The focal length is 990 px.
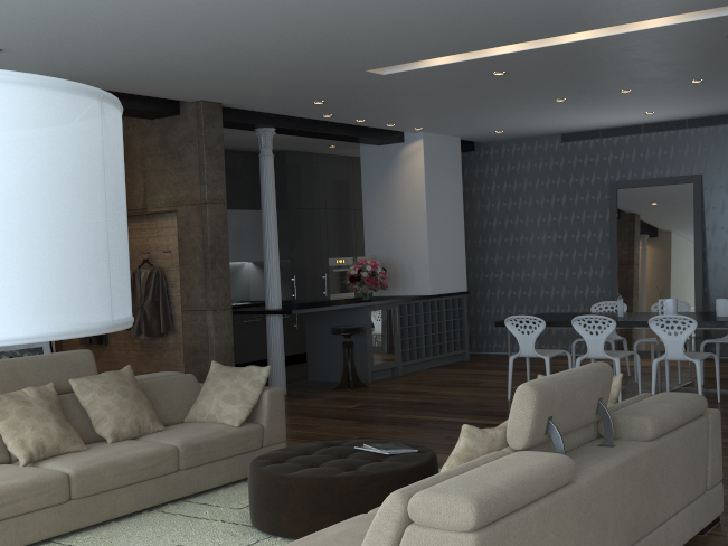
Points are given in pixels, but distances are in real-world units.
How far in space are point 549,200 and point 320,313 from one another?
12.3 feet

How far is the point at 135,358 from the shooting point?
401 inches

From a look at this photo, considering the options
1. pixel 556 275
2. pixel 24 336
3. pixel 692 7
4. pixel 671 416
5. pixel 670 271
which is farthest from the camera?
pixel 556 275

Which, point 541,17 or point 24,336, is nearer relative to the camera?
point 24,336

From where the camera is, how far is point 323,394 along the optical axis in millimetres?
10685

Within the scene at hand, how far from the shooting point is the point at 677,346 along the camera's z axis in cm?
861

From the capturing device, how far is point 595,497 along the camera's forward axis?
3752 millimetres

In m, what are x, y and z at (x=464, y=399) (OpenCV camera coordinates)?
(1.00, 1.25, 9.78)

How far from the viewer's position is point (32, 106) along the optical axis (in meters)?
1.37

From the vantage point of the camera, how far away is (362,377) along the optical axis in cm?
1151

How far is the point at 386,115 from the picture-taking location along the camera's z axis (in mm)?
10908

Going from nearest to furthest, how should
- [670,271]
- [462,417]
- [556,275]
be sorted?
1. [462,417]
2. [670,271]
3. [556,275]

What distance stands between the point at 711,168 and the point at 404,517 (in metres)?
10.1

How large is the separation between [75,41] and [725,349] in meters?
8.76

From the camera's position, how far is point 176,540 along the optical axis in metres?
5.20

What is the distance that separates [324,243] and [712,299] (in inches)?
214

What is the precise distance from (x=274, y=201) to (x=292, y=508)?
610 cm

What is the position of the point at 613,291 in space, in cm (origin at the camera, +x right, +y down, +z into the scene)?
(324, 24, 1282)

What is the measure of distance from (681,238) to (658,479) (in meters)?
8.58

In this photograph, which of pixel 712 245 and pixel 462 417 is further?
pixel 712 245

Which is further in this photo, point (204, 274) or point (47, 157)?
point (204, 274)

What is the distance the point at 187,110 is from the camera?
373 inches

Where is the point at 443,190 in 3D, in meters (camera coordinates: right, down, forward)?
(1.03, -1.07, 12.85)
